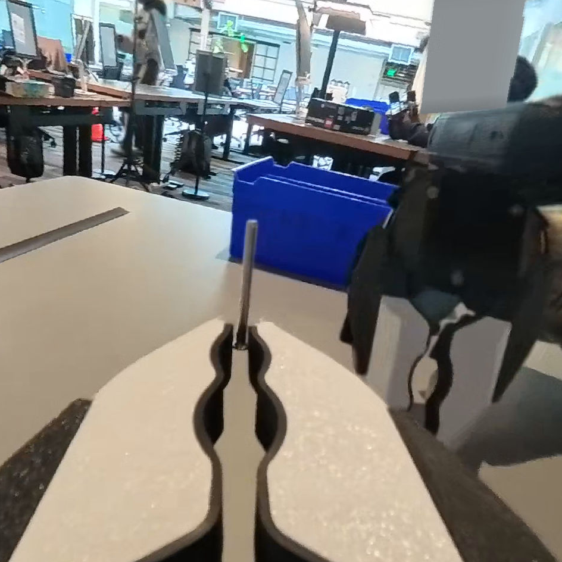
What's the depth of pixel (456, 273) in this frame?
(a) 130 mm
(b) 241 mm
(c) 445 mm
b
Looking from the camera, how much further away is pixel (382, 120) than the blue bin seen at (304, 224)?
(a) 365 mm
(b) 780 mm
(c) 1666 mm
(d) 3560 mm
c
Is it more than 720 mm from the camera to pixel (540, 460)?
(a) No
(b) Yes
a
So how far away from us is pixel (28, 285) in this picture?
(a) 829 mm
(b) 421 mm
b
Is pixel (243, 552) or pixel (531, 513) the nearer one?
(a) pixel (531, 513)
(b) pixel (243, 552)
b
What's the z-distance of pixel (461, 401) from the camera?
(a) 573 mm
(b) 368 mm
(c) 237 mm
c
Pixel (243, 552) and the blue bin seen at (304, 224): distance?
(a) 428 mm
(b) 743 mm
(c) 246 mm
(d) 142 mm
a
